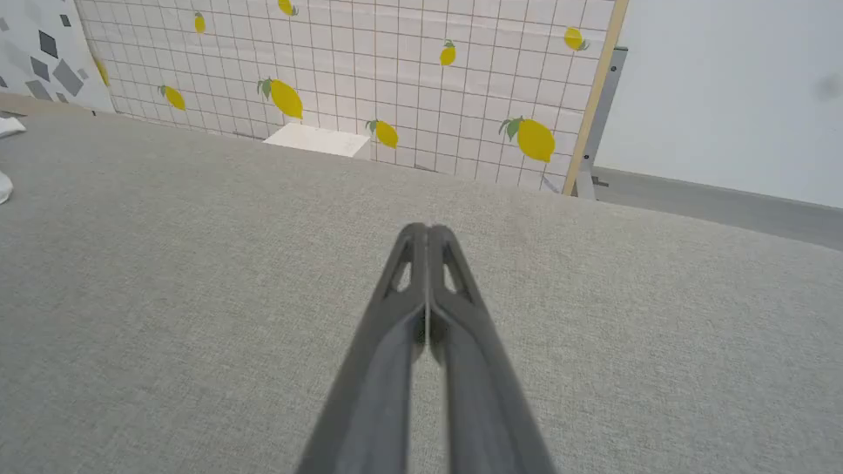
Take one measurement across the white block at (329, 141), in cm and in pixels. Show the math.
True span ~ 23.1 cm
Opposite edges: (276, 132), (369, 148)
Span in pixels = sqrt((369 - 276)**2 + (148 - 132)**2) = 94 px
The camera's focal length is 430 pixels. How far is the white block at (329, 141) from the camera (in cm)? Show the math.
Depth = focal length * true span / span in pixels = 430 * 23.1 / 94 = 105.7 cm
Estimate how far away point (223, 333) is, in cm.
26.2
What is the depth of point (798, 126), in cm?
90.2
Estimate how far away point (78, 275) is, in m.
0.30
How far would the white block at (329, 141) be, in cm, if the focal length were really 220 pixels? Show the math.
Depth = focal length * true span / span in pixels = 220 * 23.1 / 94 = 54.1 cm
